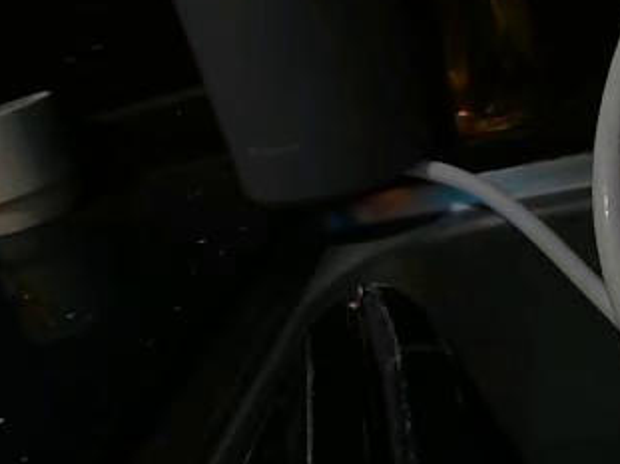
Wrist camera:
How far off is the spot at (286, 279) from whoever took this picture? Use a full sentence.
The spot at (286, 279) is at a depth of 0.391 m.
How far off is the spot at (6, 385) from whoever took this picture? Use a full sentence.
The spot at (6, 385) is at a depth of 0.318 m.
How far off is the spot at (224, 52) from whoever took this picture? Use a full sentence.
The spot at (224, 52) is at a depth of 0.398 m.
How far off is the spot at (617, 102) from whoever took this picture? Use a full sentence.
The spot at (617, 102) is at a depth of 0.259 m.
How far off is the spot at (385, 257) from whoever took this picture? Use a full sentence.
The spot at (385, 257) is at a depth of 0.417 m.
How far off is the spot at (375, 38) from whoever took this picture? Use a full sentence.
The spot at (375, 38) is at a depth of 0.392 m.
